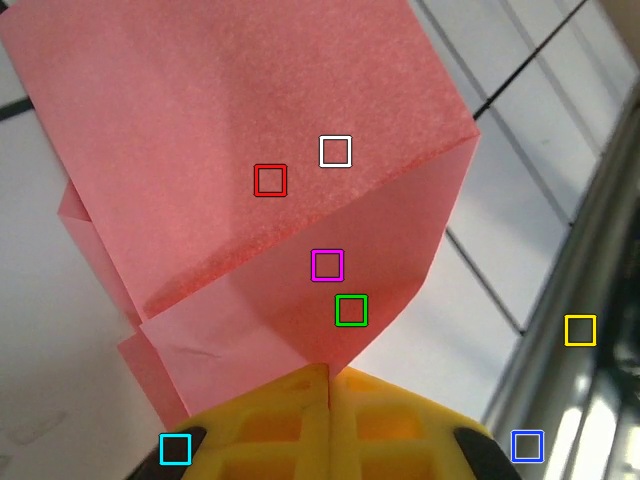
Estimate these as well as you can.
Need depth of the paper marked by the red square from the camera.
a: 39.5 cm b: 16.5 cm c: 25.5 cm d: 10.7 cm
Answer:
d
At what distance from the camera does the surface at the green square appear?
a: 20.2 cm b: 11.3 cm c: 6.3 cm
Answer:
b
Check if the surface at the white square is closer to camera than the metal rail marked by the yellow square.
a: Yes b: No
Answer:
a
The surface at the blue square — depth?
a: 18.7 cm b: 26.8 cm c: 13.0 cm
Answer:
a
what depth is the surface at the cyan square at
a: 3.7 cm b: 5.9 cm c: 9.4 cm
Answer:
b
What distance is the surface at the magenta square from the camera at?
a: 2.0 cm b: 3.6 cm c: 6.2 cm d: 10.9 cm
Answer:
d
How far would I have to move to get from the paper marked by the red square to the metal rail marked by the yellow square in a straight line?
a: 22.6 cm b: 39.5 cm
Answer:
a
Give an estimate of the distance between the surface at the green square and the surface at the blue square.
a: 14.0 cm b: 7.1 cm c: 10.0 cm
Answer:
a
